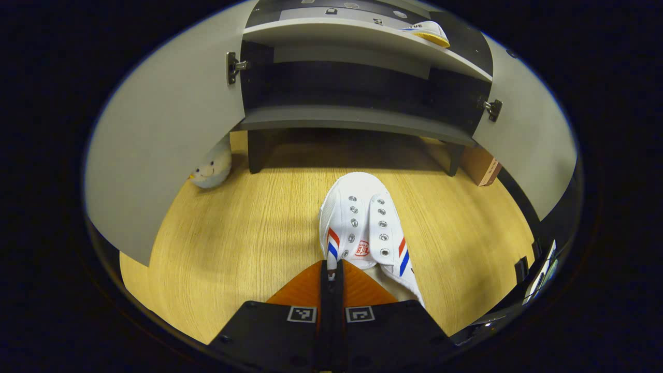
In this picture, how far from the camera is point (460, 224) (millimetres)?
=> 237 mm.
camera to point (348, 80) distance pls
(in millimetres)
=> 362 mm.
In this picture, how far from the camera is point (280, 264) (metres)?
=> 0.190 m.
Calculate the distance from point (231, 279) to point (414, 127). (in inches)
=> 14.6 in.
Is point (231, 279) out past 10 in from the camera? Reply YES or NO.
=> NO.
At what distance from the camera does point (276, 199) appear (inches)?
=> 10.6 in.
